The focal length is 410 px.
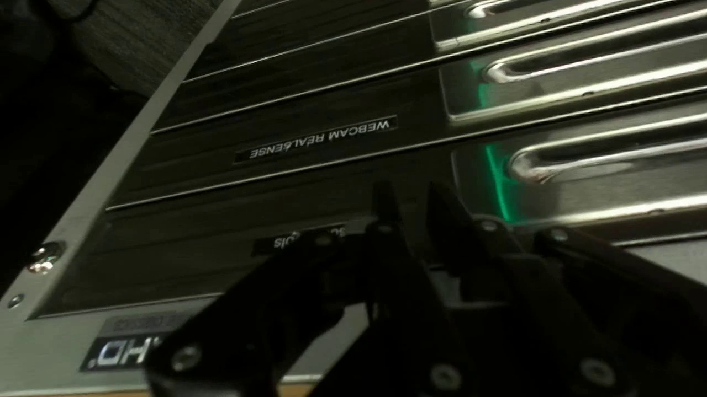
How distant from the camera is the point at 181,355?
7.9 centimetres

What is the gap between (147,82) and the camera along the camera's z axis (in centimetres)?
138.8

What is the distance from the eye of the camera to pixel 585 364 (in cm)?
6.9
